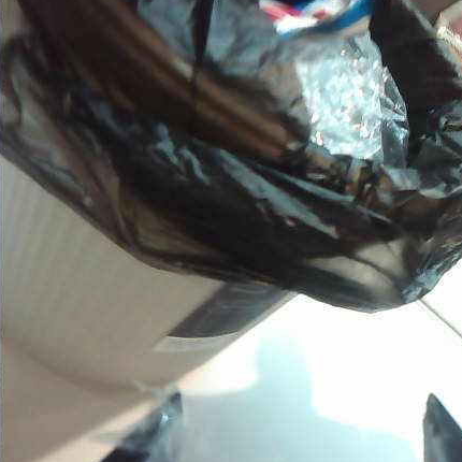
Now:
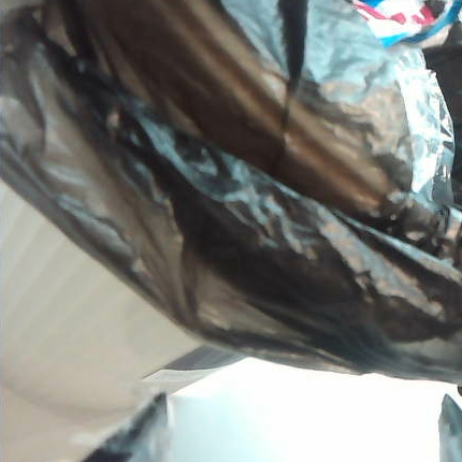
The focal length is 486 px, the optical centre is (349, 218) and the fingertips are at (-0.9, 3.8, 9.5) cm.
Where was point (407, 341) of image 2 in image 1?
[311, 256]
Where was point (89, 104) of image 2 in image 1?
[51, 91]
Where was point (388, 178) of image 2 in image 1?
[286, 132]
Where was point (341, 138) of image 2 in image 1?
[241, 101]
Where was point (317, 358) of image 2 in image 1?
[242, 274]
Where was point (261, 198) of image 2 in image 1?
[177, 147]
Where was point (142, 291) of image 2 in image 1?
[93, 221]
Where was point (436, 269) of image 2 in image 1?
[331, 199]
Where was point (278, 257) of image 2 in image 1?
[193, 191]
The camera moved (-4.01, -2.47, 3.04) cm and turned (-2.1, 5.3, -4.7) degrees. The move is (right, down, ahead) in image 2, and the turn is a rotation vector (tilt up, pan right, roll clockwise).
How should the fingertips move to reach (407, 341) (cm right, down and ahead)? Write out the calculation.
Match in image 1: (311, 256)
Lens distortion: small
Without the rotation = (311, 256) rotated by (2.1, -5.3, 4.7) degrees = (263, 233)
Disparity in x = 263 - 407 = -144 px
Pixels from centre = 263 - 349 = -86 px
Depth = (focal length · move right - pixels from centre · move ahead) / disparity = (486 · (-4.01) - (-86) · 3.04) / (-144) = (-1948.86 - (-261.44)) / (-144) = -1687.42 / (-144) = 11.7 cm
Right of the camera = (x - centre x) · depth / focal length = (407 - 349) · 11.7 / 486 = 1.4 cm
Down from the camera = (y - centre y) · depth / focal length = (341 - 218) · 11.7 / 486 = 3.0 cm
Offset = (right, down, depth) - fingertips = (1.4, 3.0, 11.7) - (-0.9, 3.8, 9.5) = (2.3, -0.8, 2.2) cm
Would closing now pinch that exact spot? no
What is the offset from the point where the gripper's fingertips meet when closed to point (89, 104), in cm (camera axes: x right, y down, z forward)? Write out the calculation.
Match in image 1: (51, 91)
Lens distortion: small
Without the rotation = (51, 91) rotated by (2.1, -5.3, 4.7) degrees = (-5, 35)
Disparity in x = -5 - 89 = -94 px
Pixels from centre = -5 - 349 = -354 px
Depth = (focal length · move right - pixels from centre · move ahead) / disparity = (486 · (-4.01) - (-354) · 3.04) / (-94) = (-1948.86 - (-1076.16)) / (-94) = -872.7 / (-94) = 9.3 cm
Right of the camera = (x - centre x) · depth / focal length = (89 - 349) · 9.3 / 486 = -5.0 cm
Down from the camera = (y - centre y) · depth / focal length = (104 - 218) · 9.3 / 486 = -2.2 cm
Offset = (right, down, depth) - fingertips = (-5.0, -2.2, 9.3) - (-0.9, 3.8, 9.5) = (-4.1, -6.0, -0.2) cm
Would closing now pinch that exact spot? no
